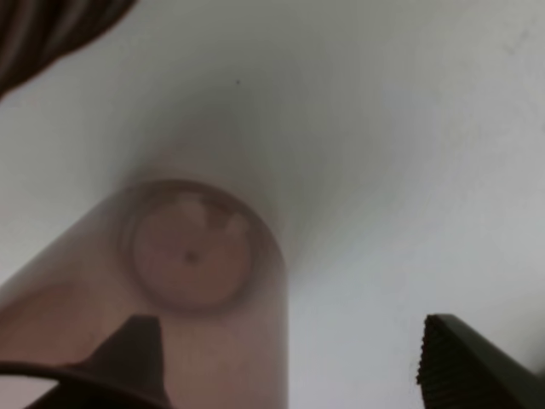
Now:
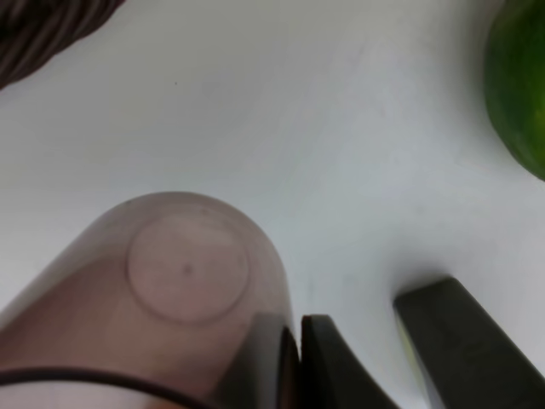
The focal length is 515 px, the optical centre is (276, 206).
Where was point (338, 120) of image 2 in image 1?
[477, 134]
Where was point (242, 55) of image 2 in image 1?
[334, 34]
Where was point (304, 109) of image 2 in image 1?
[425, 117]
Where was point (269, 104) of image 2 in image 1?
[371, 109]
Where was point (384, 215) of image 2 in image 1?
[532, 273]
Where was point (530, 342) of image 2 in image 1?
out of view
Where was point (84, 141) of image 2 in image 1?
[96, 160]
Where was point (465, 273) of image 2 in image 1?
out of view
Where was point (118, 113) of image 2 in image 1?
[145, 121]
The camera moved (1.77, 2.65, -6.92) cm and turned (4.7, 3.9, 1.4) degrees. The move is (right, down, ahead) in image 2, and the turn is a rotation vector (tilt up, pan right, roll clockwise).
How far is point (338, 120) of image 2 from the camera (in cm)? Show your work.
Same point in image 1: (477, 134)
Lens distortion: small
Without the rotation = (477, 134) rotated by (-4.7, -3.9, -1.4) degrees = (435, 174)
Disparity in x = 435 − 338 = 97 px
Pixels from centre = 435 − 276 = 159 px
Depth = (focal length × move right − pixels from centre × move ahead) ÷ disparity = (515 × 1.77 − 159 × (-6.92)) ÷ 97 = (911.55 − (-1100.28)) ÷ 97 = 2011.83 ÷ 97 = 20.7 cm
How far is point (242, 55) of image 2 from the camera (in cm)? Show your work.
Same point in image 1: (334, 34)
Lens distortion: small
Without the rotation = (334, 34) rotated by (-4.7, -3.9, -1.4) degrees = (294, 80)
Disparity in x = 294 − 242 = 52 px
Pixels from centre = 294 − 276 = 18 px
Depth = (focal length × move right − pixels from centre × move ahead) ÷ disparity = (515 × 1.77 − 18 × (-6.92)) ÷ 52 = (911.55 − (-124.56)) ÷ 52 = 1036.11 ÷ 52 = 19.9 cm
